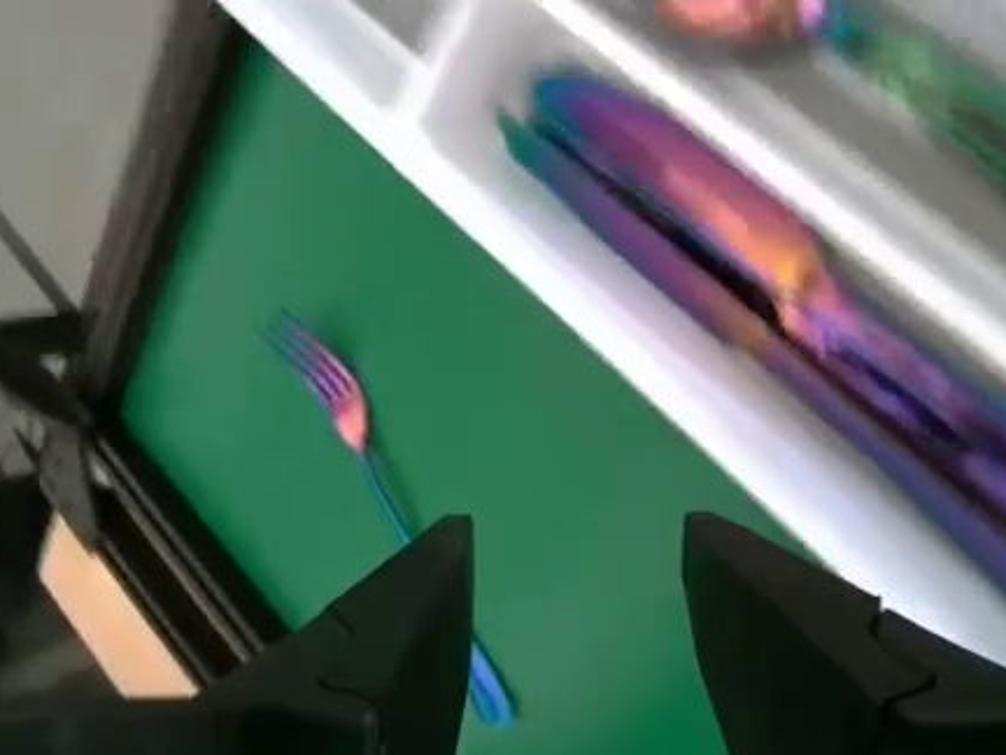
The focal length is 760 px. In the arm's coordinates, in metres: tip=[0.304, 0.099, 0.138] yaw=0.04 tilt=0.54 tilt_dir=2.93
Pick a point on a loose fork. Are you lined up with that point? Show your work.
Loose fork: at (348, 432)
Spot straight below the gripper: (767, 412)
Offset right in the image ≈ -0.192 m
Offset up in the image ≈ -0.034 m
Image right, in the arm's axes = (cos(yaw), sin(yaw)) = (cos(0.04), sin(0.04)) = (0.999, 0.040)
Image up, in the arm's axes = (-sin(yaw), cos(yaw)) = (-0.040, 0.999)
Move = offset right × image right + offset up × image up = -0.192 × (0.999, 0.040) + (-0.034) × (-0.040, 0.999) = (-0.190, -0.042) m
Target = tip + move = (0.304, 0.099) + (-0.190, -0.042) = (0.114, 0.057) m
Distance to move = √((-0.190)² + (-0.042)²) = 0.195 m
Lined up (within 0.02 m)? 0.195 ≥ 0.02, so no
